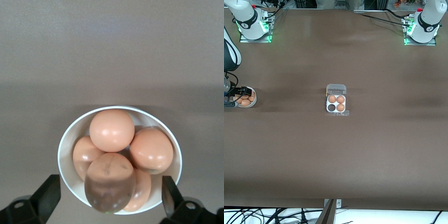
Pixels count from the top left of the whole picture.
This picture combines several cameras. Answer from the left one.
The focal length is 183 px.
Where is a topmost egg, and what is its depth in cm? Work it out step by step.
Location: (110, 186)
Edges: (109, 153), (109, 212)
Size in pixels = 212 − 153 = 59 px
Real size ≈ 4.6 cm
Distance = focal length × real size ÷ size in pixels = 183 × 4.6 ÷ 59 = 14.3 cm
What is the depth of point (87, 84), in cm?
19.7
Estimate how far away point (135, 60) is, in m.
0.186
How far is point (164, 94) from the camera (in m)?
0.196
